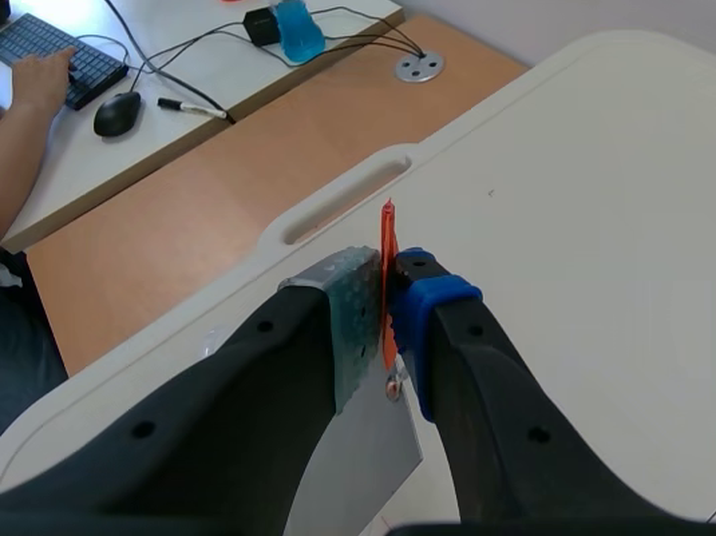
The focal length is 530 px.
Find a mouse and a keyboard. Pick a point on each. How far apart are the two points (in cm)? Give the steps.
Mouse: at (117, 112), depth ≈ 80.3 cm
Keyboard: at (28, 35), depth ≈ 102.5 cm
Offset in the image plane ≈ 38.2 cm
Depth offset = 102.5 - 80.3 = 22.2 cm
Total distance = √(offset in the image plane² + depth offset²) = √(38.2² + 22.2²) = 44.2 cm
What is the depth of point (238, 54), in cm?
88.0
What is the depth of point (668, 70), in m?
0.382
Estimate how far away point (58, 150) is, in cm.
80.6
